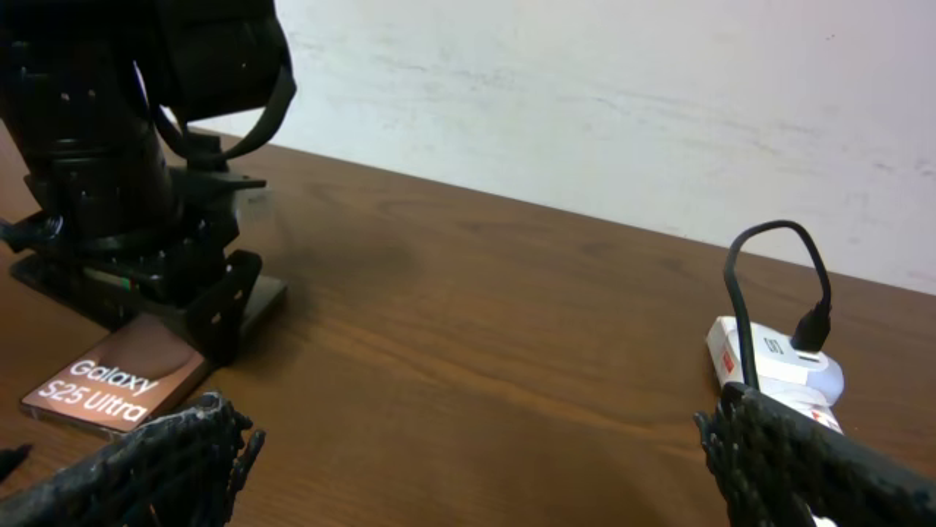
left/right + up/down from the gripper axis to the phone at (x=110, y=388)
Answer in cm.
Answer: It's 20.5 cm to the left and 10.9 cm down.
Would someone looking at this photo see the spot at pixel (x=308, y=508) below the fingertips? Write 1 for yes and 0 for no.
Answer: 1.
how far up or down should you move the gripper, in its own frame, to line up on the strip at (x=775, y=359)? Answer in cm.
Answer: The TCP, moving up or down in the end effector's frame to center on the strip at (x=775, y=359), needs to go 11.2 cm down.
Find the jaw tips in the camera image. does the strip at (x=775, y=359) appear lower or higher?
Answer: In the camera image, the strip at (x=775, y=359) appears higher than the jaw tips.
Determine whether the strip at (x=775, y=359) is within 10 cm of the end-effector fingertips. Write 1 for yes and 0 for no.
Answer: 0
